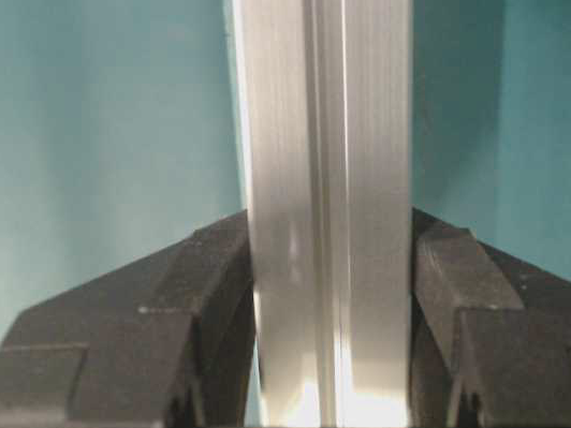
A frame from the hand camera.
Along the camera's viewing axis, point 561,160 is 249 mm out.
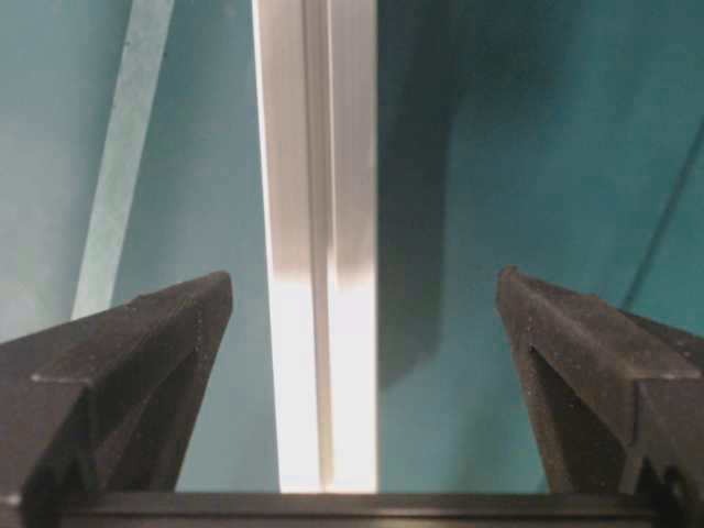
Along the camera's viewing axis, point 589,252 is 257 mm out.
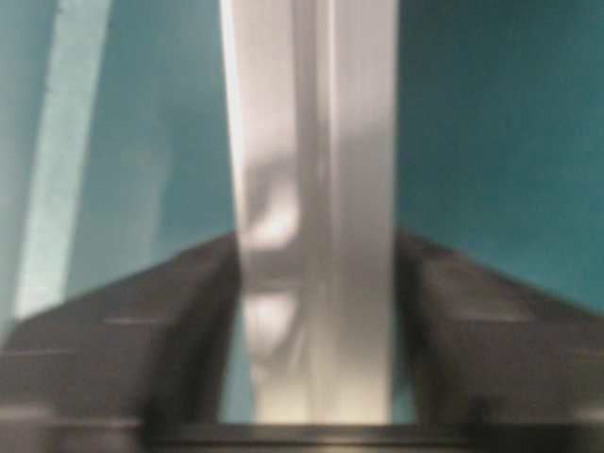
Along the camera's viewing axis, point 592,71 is 167 mm out.
